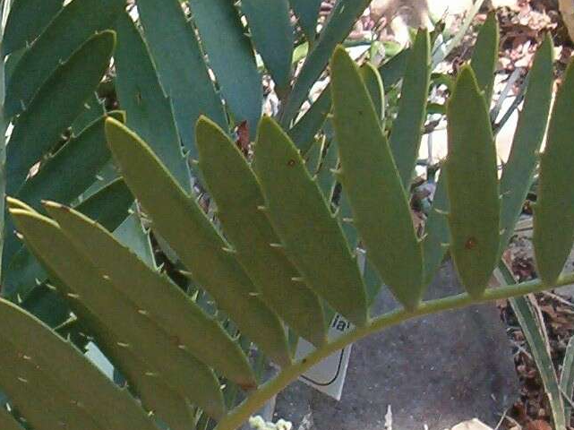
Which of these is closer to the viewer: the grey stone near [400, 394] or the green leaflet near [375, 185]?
green leaflet
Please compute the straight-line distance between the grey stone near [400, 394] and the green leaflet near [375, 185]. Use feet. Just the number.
2.8
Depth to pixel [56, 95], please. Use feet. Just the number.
4.3
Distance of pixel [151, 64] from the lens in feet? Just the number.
4.3
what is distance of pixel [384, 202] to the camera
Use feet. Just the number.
3.4
